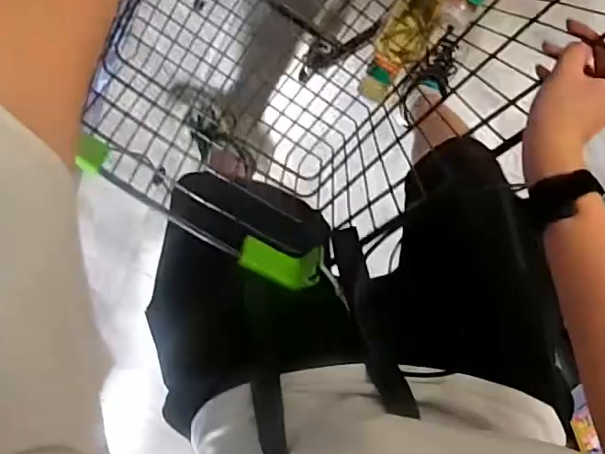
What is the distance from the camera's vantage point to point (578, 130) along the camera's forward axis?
1.328ft

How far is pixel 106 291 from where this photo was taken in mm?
1893

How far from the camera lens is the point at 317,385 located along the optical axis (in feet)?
1.795

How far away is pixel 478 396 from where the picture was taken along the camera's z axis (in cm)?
52.4

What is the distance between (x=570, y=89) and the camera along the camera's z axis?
0.404 m
